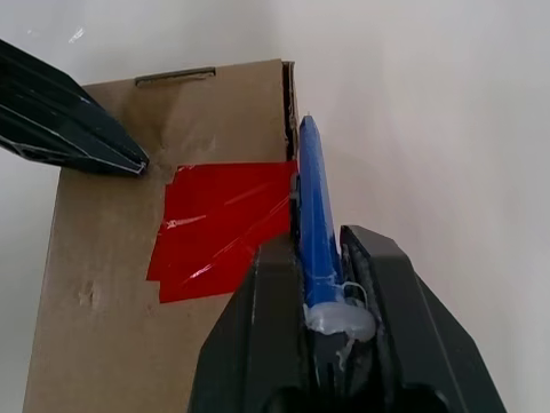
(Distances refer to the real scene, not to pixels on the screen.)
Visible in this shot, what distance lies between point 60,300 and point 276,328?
113 millimetres

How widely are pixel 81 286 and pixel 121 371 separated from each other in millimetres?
32

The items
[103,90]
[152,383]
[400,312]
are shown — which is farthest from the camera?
[103,90]

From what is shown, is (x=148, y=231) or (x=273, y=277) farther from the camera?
(x=148, y=231)

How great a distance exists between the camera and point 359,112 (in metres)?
0.228

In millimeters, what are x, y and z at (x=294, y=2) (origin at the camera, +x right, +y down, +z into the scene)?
(12, -121, 267)

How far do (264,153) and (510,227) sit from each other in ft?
0.377

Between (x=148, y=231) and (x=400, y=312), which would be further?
(x=148, y=231)

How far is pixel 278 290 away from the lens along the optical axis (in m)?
0.069

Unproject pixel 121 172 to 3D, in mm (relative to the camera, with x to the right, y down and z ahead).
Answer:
(-54, -12, 163)

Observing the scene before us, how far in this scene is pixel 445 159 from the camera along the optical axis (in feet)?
0.687

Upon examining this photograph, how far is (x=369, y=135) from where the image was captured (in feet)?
0.729

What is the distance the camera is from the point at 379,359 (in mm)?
61

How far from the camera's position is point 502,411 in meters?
0.054

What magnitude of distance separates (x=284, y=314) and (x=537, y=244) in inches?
6.50

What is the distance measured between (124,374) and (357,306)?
95mm

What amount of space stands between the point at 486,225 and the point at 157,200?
139 millimetres

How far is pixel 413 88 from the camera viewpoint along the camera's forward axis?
227mm

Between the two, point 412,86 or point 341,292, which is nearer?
point 341,292

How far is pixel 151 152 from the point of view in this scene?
0.167 metres

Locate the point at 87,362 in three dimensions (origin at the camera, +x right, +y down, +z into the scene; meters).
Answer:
(-0.057, 0.047, 0.139)

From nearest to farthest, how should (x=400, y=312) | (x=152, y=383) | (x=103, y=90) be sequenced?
(x=400, y=312) < (x=152, y=383) < (x=103, y=90)

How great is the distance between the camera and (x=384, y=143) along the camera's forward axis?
21.9 cm
